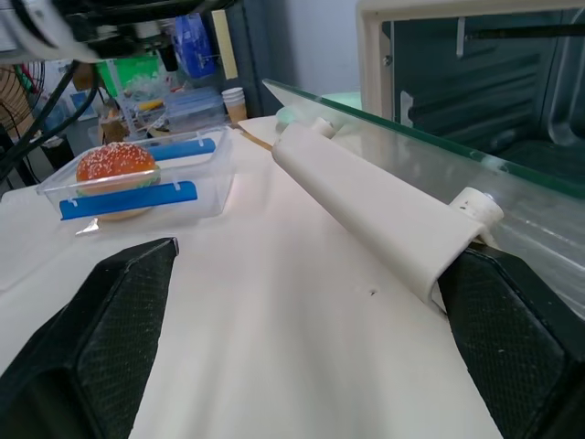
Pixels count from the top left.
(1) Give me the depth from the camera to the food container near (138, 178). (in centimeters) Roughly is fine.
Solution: 37 cm
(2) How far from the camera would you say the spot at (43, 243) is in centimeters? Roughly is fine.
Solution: 40 cm
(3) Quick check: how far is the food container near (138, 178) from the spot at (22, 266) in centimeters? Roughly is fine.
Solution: 15 cm
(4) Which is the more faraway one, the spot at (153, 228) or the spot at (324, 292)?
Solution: The spot at (153, 228)
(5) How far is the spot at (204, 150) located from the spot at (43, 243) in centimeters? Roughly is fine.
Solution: 22 cm
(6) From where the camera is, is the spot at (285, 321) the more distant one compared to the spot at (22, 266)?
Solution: No
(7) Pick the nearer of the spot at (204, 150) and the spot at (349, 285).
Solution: The spot at (349, 285)
